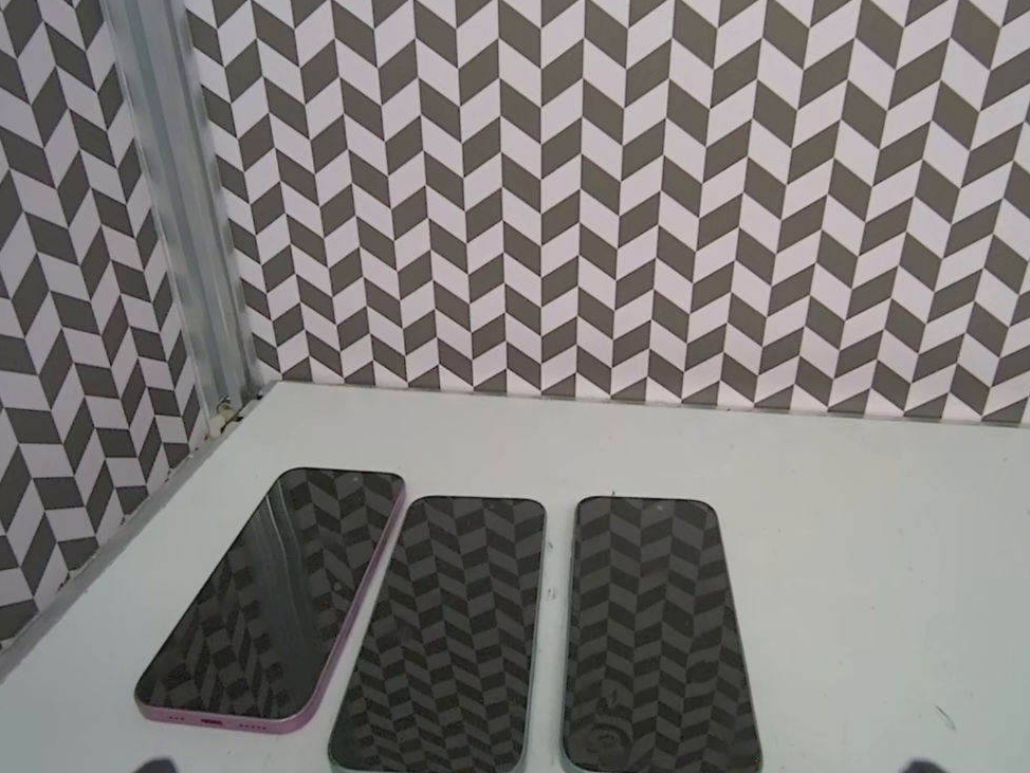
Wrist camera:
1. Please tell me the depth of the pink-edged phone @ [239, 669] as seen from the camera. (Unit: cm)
About 28.3cm from the camera.
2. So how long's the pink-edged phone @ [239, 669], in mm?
146mm or so.
